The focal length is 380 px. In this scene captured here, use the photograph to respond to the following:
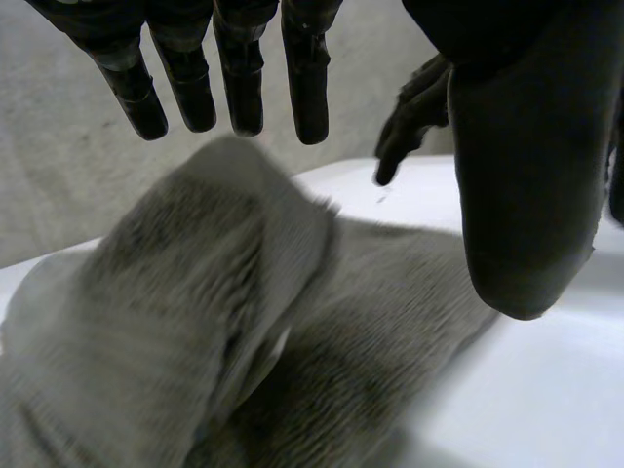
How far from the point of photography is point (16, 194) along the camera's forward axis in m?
0.511

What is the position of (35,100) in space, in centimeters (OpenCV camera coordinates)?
(-36.9, -18.2, 50.4)

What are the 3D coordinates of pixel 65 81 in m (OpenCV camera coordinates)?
(-0.338, -0.213, 0.518)

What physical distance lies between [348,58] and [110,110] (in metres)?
0.463

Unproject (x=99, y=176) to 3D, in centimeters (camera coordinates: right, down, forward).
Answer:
(-31.6, -9.0, 56.5)

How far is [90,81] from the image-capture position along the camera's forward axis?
53.3 cm

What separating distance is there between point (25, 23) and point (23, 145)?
15.3 cm

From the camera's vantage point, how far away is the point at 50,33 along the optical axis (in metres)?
0.499

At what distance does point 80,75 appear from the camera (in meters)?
0.525

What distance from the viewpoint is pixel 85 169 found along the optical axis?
0.551 meters

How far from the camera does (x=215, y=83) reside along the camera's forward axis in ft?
2.077

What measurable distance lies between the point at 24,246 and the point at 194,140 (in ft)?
0.954

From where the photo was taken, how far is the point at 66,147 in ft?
1.746

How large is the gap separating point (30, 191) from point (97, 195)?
0.082 meters

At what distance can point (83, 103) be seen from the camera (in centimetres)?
53.3

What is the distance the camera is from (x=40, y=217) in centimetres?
53.5
